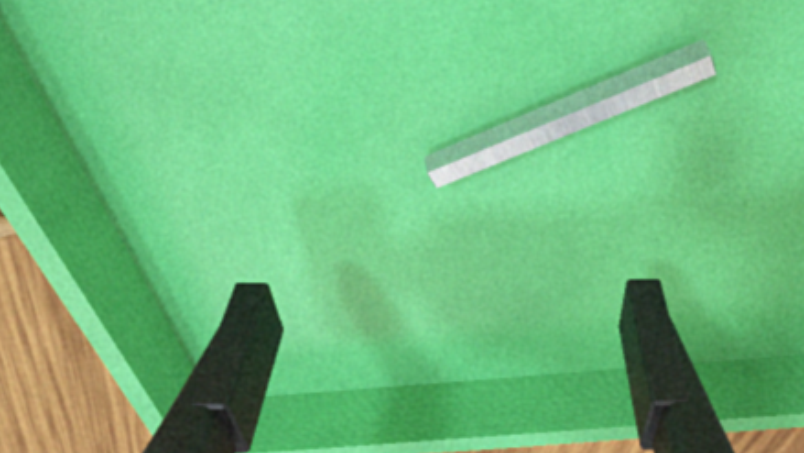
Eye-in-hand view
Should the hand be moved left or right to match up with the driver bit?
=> right
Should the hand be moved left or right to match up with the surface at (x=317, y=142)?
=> left
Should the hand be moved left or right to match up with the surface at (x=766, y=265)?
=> right
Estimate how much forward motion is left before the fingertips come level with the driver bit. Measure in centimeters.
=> 2.6
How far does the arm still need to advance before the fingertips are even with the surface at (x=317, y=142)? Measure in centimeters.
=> 3.2
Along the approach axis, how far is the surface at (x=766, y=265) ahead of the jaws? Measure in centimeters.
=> 2.9
